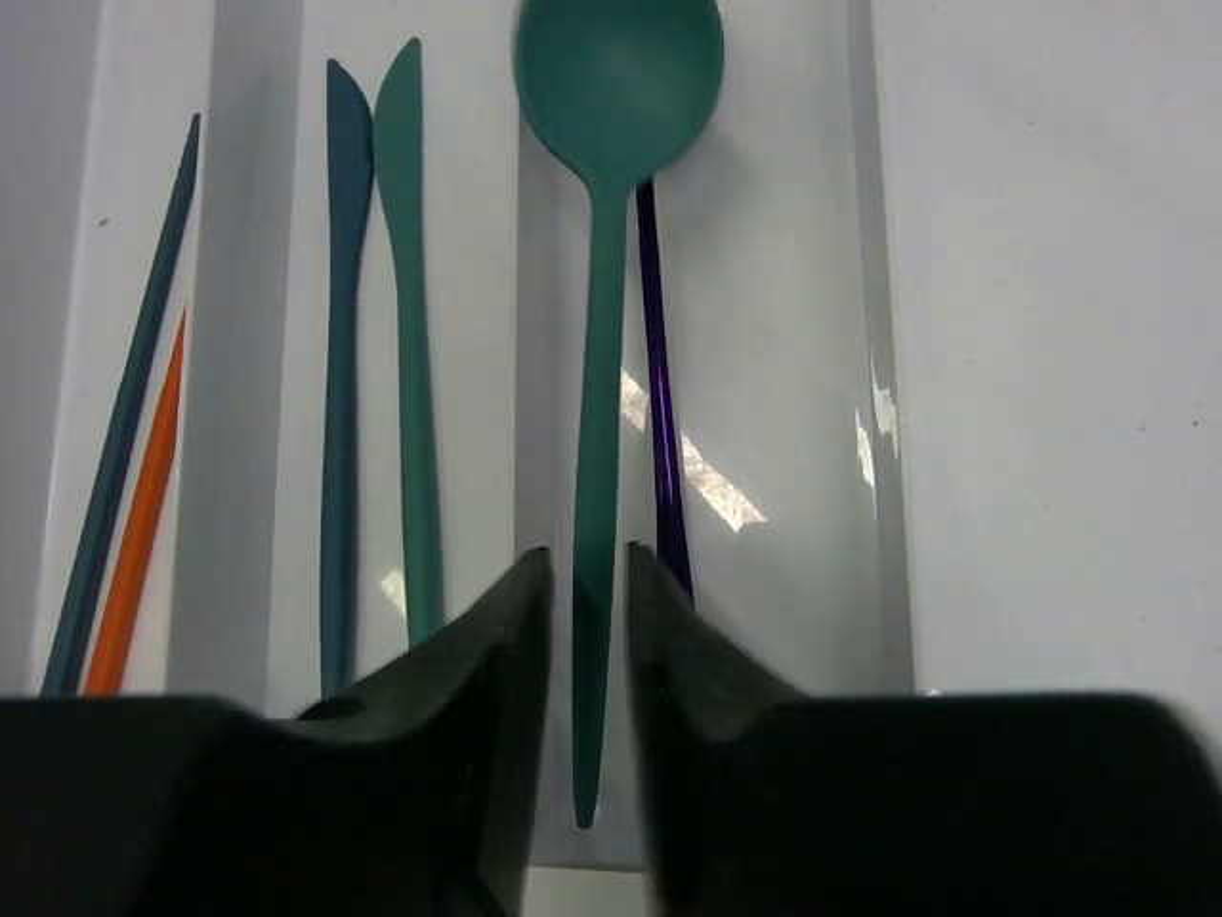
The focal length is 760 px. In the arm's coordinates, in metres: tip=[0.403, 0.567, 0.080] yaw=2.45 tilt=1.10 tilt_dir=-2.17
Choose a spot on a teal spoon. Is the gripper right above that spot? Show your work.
Teal spoon: pixel (617, 77)
Spot straight below the gripper: (605, 568)
Error right in the image: about 0.008 m
Error up in the image: about 0.103 m
Image right, in the arm's axes = (cos(yaw), sin(yaw)) = (cos(2.45), sin(2.45)) = (-0.770, 0.638)
Image up, in the arm's axes = (-sin(yaw), cos(yaw)) = (-0.638, -0.770)
Move = error right * image right + error up * image up = 0.008 * (-0.770, 0.638) + 0.103 * (-0.638, -0.770) = (-0.072, -0.074) m
Goal = tip + move = (0.403, 0.567) + (-0.072, -0.074) = (0.331, 0.493) m
Distance to move = sqrt((-0.072)^2 + (-0.074)^2) = 0.103 m
Lined up (within 0.02 m)? 0.103 >= 0.02, so no
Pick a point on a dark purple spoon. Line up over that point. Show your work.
Dark purple spoon: pixel (669, 463)
Spot straight below the gripper: (605, 568)
Error right in the image: about 0.014 m
Error up in the image: about 0.024 m
Image right, in the arm's axes = (cos(yaw), sin(yaw)) = (cos(2.45), sin(2.45)) = (-0.770, 0.638)
Image up, in the arm's axes = (-sin(yaw), cos(yaw)) = (-0.638, -0.770)
Move = error right * image right + error up * image up = 0.014 * (-0.770, 0.638) + 0.024 * (-0.638, -0.770) = (-0.026, -0.010) m
Goal = tip + move = (0.403, 0.567) + (-0.026, -0.010) = (0.377, 0.557) m
Distance to move = sqrt((-0.026)^2 + (-0.010)^2) = 0.028 m
Lined up before the move (within 0.02 m)? 0.028 >= 0.02, so no
